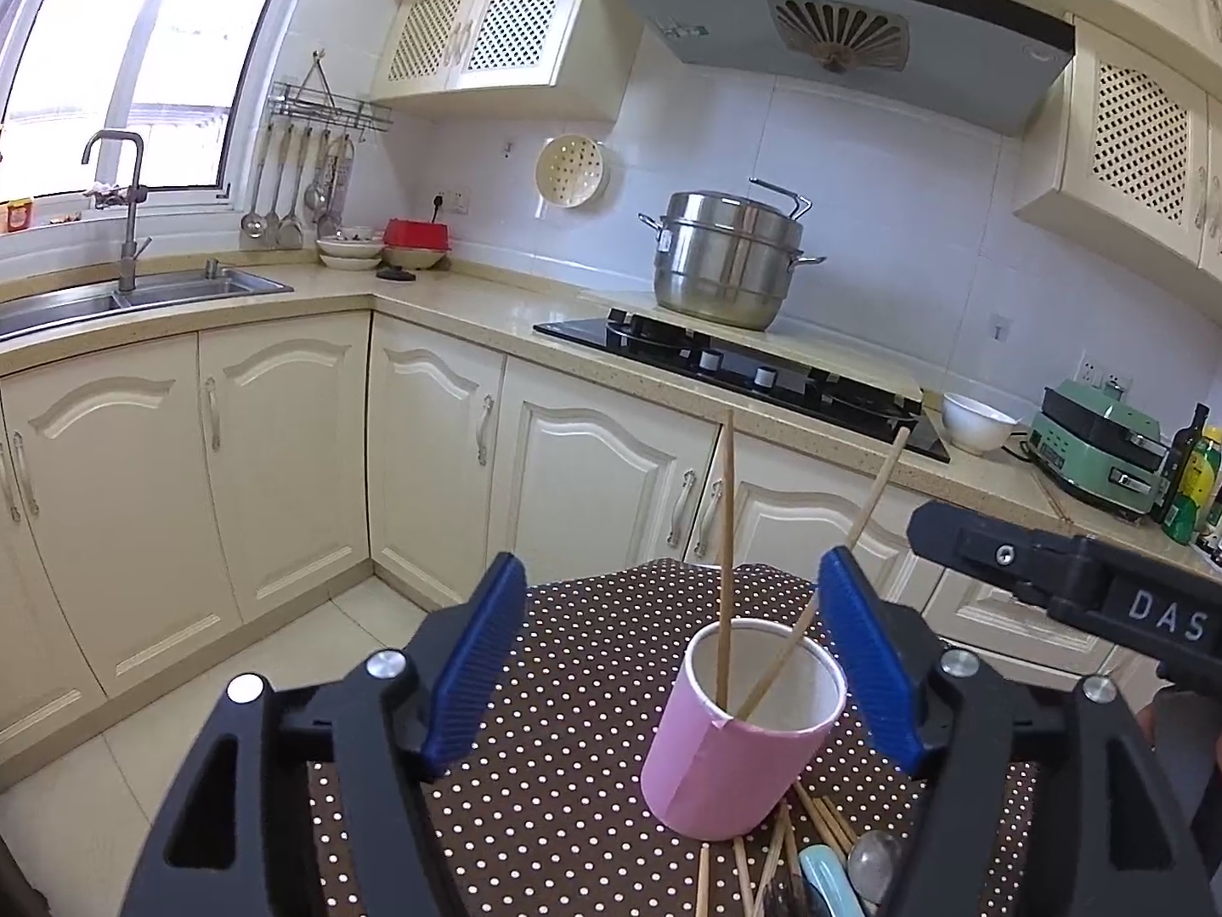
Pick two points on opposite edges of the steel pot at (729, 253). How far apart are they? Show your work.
Actual span ≈ 29.7 cm
Edges: (654, 275), (800, 244)
Span in pixels = √((800 - 654)² + (275 - 244)²) = 149 px
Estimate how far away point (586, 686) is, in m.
0.320
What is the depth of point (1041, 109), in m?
0.774
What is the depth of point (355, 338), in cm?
99.7
